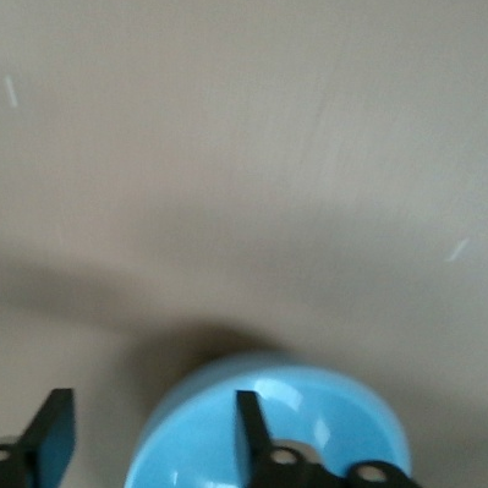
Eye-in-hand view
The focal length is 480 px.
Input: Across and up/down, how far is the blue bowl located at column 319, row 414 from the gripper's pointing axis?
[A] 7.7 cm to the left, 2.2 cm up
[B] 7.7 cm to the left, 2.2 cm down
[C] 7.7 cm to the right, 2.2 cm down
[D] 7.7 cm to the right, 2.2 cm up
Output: C
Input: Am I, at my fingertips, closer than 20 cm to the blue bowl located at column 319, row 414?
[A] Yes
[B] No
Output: A
